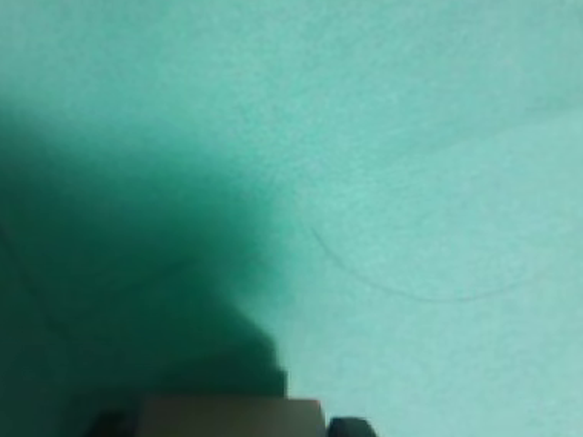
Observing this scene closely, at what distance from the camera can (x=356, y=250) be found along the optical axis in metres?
0.136

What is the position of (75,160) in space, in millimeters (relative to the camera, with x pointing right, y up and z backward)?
(-35, 10, -121)

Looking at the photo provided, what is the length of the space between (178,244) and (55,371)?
0.099 ft

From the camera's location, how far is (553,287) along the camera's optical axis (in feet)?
0.482

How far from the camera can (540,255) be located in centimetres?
14.5

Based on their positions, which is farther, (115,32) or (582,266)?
(582,266)

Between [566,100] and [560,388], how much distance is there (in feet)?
0.181

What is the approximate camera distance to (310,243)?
0.438 feet

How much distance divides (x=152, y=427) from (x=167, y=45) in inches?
2.39

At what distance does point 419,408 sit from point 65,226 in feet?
0.242

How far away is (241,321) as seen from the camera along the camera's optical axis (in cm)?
13.2

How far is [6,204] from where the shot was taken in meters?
0.119

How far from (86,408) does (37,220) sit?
0.034 meters

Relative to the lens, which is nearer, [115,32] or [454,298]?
[115,32]

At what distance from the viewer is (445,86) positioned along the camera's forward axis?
0.136 metres

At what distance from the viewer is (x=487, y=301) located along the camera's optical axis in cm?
14.4

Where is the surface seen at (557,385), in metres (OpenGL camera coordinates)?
(0.051, -0.033, -0.150)

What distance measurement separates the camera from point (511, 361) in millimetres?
147

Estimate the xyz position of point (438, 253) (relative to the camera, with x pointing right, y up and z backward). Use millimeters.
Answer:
(27, -7, -140)

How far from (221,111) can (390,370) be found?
57mm
